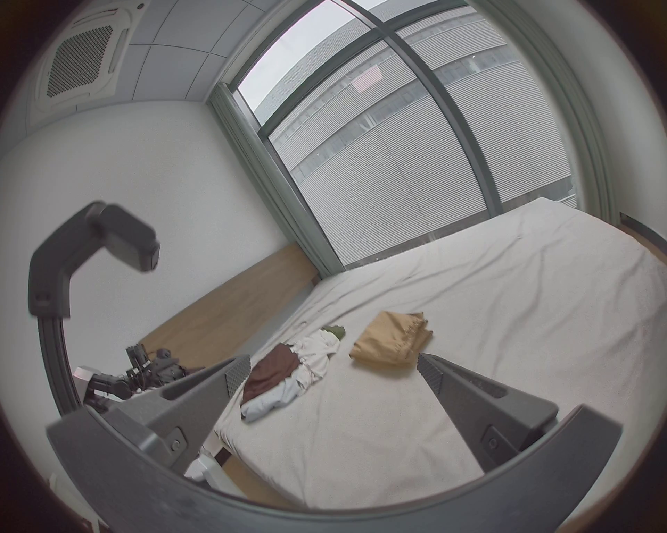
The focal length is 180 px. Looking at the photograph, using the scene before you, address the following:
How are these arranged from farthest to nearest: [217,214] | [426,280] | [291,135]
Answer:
1. [291,135]
2. [217,214]
3. [426,280]

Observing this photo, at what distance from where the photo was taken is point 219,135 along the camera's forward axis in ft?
4.63

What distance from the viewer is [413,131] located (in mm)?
1040

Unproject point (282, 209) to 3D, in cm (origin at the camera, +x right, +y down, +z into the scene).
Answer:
(-46.0, -53.6, 158.3)

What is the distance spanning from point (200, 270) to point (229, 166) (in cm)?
107.3

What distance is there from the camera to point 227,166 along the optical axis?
1427 mm

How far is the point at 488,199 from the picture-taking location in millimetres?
968

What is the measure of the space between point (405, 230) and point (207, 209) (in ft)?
5.18

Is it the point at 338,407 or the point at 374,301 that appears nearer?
the point at 338,407

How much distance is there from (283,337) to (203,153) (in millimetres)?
1704

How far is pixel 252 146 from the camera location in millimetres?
1400

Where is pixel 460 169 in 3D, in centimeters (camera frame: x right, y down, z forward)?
(90.7, -69.9, 102.1)

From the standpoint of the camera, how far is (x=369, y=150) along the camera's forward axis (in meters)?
1.23

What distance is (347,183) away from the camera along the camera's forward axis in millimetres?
1427

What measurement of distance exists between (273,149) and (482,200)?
1.88m

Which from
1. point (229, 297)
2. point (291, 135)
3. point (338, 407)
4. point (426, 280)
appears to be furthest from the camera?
point (291, 135)

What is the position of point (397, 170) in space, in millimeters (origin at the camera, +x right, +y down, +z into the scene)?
(483, -728, 1217)

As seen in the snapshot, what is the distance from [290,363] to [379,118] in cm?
165.6

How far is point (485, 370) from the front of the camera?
304 mm

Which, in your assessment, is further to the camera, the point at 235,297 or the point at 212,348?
the point at 235,297

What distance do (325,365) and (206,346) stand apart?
74.6 cm

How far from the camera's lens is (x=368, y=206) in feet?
4.71

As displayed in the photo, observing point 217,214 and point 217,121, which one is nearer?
point 217,214
